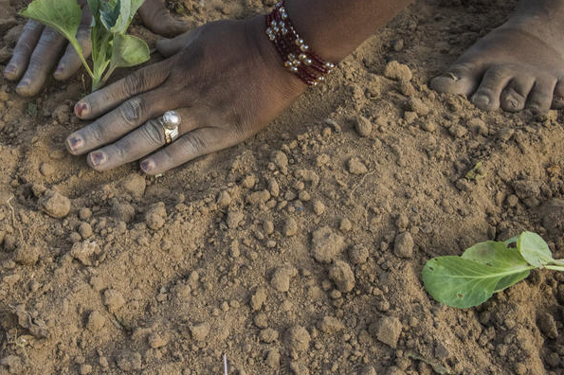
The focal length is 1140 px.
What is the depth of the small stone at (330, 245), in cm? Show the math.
Edge pixels: (326, 226), (326, 263)
Physical size ≈ 2.4 cm
Size in the image = 263 - 226 = 37 px
Depth = focal length × physical size / size in the image = 1140 × 2.4 / 37 = 73.9 cm
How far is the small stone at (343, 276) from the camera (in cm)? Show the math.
Edge pixels: (342, 260), (342, 292)
Physical size ≈ 2.1 cm
Size in the image = 292 - 260 = 32 px
Depth = focal length × physical size / size in the image = 1140 × 2.1 / 32 = 74.8 cm
